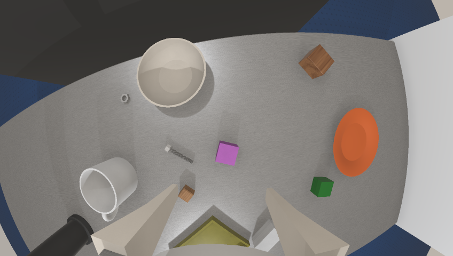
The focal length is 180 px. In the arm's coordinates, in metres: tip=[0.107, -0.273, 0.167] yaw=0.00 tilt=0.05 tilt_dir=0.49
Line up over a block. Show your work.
Block: pixel (226, 153)
Going straight down, the gripper lands at: (219, 157)
Gap right in the picture ≈ 0.011 m
Gap up in the picture ≈ 0.008 m
Picture right, in the arm's axes = (cos(yaw), sin(yaw)) = (cos(0.00), sin(0.00)) = (1.000, 0.000)
Picture up, in the arm's axes = (-sin(yaw), cos(yaw)) = (0.000, 1.000)
Move = gap right × picture right + gap up × picture up = 0.011 × (1.000, 0.000) + 0.008 × (0.000, 1.000) = (0.011, 0.008) m
Target = tip + move = (0.107, -0.273) + (0.011, 0.008) = (0.118, -0.265) m
Length of the move = √(0.011² + 0.008²) = 0.014 m
Lined up before moving (within 0.02 m)? 0.014 < 0.02, so yes
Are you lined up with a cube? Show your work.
Cube: pixel (186, 193)
Going straight down, the gripper lands at: (219, 157)
Gap right in the picture ≈ -0.057 m
Gap up in the picture ≈ -0.071 m
Picture right, in the arm's axes = (cos(yaw), sin(yaw)) = (cos(0.00), sin(0.00)) = (1.000, 0.000)
Picture up, in the arm's axes = (-sin(yaw), cos(yaw)) = (0.000, 1.000)
Move = gap right × picture right + gap up × picture up = -0.057 × (1.000, 0.000) + (-0.071) × (0.000, 1.000) = (-0.057, -0.071) m
Target = tip + move = (0.107, -0.273) + (-0.057, -0.071) = (0.050, -0.344) m
Length of the move = √((-0.057)² + (-0.071)²) = 0.091 m
Lined up (within 0.02 m)? 0.091 ≥ 0.02, so no
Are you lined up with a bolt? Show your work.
Bolt: pixel (176, 153)
Going straight down, the gripper lands at: (219, 157)
Gap right in the picture ≈ -0.076 m
Gap up in the picture ≈ -0.001 m
Picture right, in the arm's axes = (cos(yaw), sin(yaw)) = (cos(0.00), sin(0.00)) = (1.000, 0.000)
Picture up, in the arm's axes = (-sin(yaw), cos(yaw)) = (0.000, 1.000)
Move = gap right × picture right + gap up × picture up = -0.076 × (1.000, 0.000) + (-0.001) × (0.000, 1.000) = (-0.076, -0.001) m
Target = tip + move = (0.107, -0.273) + (-0.076, -0.001) = (0.031, -0.274) m
Length of the move = √((-0.076)² + (-0.001)²) = 0.076 m
Lined up (within 0.02 m)? 0.076 ≥ 0.02, so no
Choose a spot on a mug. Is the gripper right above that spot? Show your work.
Mug: pixel (102, 189)
Going straight down, the gripper lands at: (219, 157)
Gap right in the picture ≈ -0.234 m
Gap up in the picture ≈ -0.083 m
Picture right, in the arm's axes = (cos(yaw), sin(yaw)) = (cos(0.00), sin(0.00)) = (1.000, 0.000)
Picture up, in the arm's axes = (-sin(yaw), cos(yaw)) = (0.000, 1.000)
Move = gap right × picture right + gap up × picture up = -0.234 × (1.000, 0.000) + (-0.083) × (0.000, 1.000) = (-0.234, -0.083) m
Target = tip + move = (0.107, -0.273) + (-0.234, -0.083) = (-0.127, -0.356) m
Length of the move = √((-0.234)² + (-0.083)²) = 0.248 m
Lined up (within 0.02 m)? 0.248 ≥ 0.02, so no
